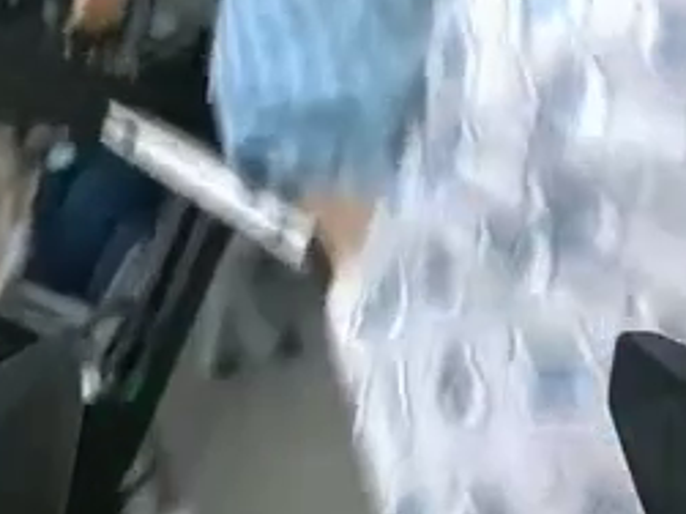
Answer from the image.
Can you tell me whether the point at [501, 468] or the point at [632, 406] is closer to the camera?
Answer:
point at [632, 406]
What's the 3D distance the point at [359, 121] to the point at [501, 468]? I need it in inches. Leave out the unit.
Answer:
7.7
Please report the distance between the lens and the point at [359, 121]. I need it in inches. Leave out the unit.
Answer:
14.3
